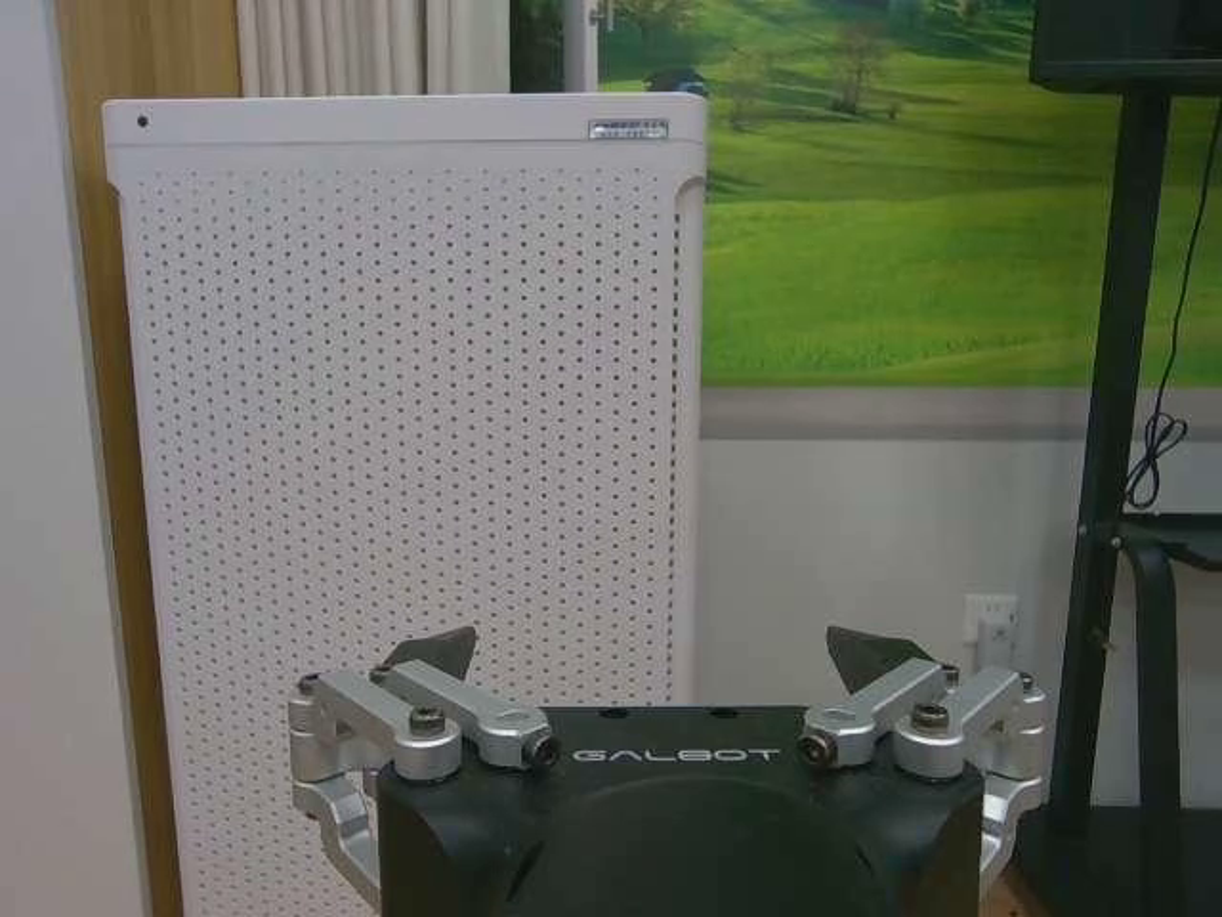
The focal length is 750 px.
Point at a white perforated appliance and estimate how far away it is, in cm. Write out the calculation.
Position in the image: (417, 310)
Edge pixels: (148, 510), (692, 501)
Size in pixels = sqrt((692 - 148)^2 + (510 - 501)^2) = 544 px
Real size: about 54.5 cm
Distance = focal length * real size / size in pixels = 750 * 54.5 / 544 = 75.1 cm
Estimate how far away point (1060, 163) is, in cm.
112.8
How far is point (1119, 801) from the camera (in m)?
1.282
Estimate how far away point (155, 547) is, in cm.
75.9
